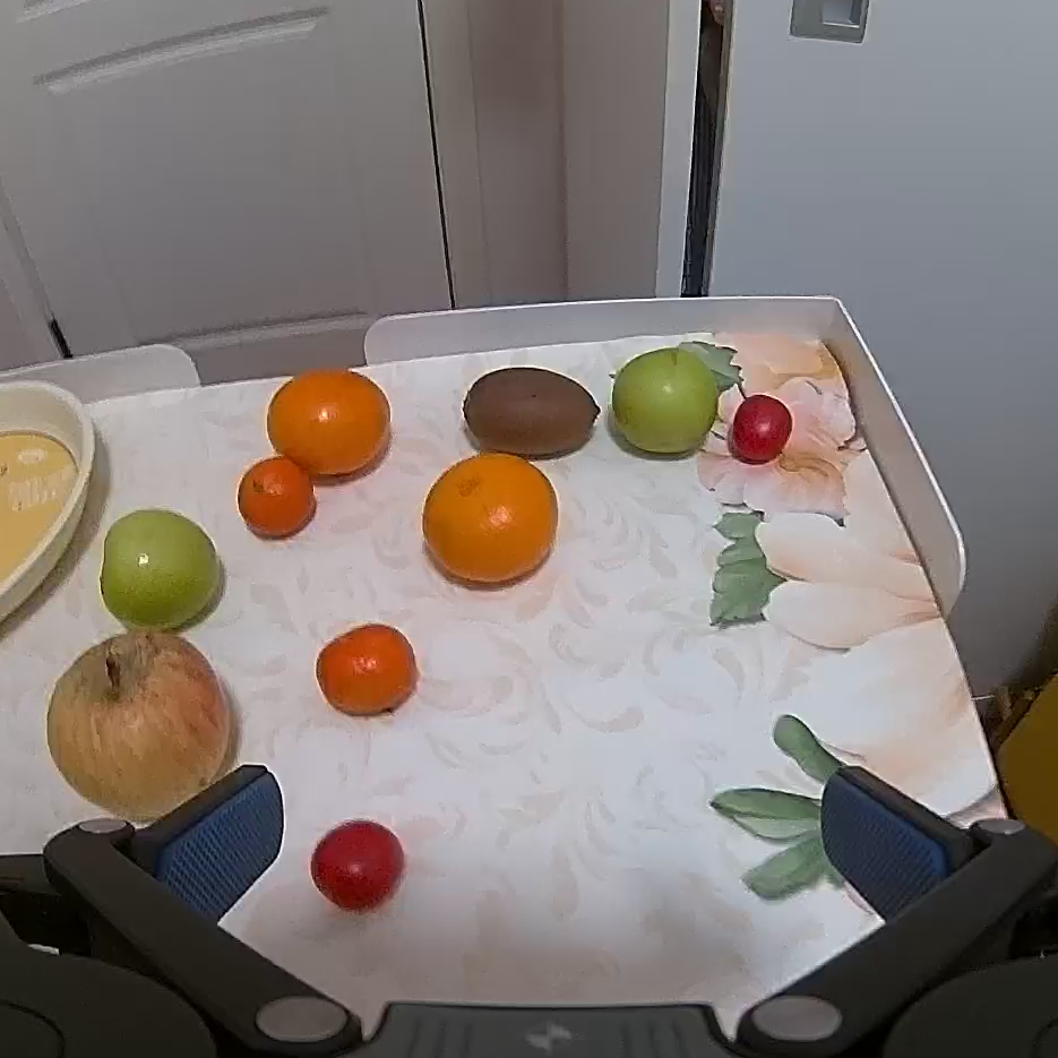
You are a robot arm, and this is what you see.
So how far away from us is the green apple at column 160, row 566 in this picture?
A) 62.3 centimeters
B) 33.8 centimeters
B)
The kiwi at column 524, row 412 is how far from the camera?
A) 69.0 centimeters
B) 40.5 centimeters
B)
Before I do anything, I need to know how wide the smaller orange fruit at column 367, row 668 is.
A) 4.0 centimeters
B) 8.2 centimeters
A)
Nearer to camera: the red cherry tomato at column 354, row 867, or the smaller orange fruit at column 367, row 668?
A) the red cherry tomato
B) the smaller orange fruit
A)
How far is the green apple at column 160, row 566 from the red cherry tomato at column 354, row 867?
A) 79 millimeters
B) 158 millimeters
B)
